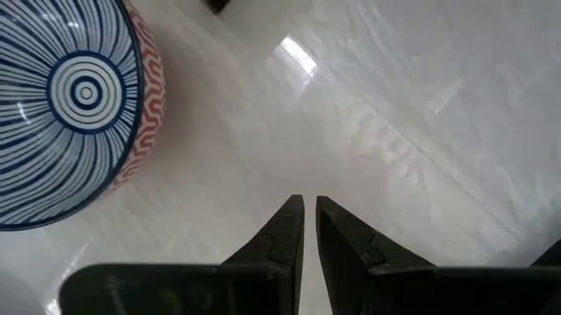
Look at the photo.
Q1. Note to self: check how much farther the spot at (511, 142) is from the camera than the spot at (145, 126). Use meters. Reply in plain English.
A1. The difference in camera distance, the spot at (511, 142) minus the spot at (145, 126), is 0.050 meters.

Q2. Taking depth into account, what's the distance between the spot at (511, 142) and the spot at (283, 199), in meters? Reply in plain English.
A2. Measured point to point, the spot at (511, 142) and the spot at (283, 199) are 0.140 meters apart.

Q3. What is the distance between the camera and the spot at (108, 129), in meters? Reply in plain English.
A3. The spot at (108, 129) appears at a camera distance of 0.166 meters.

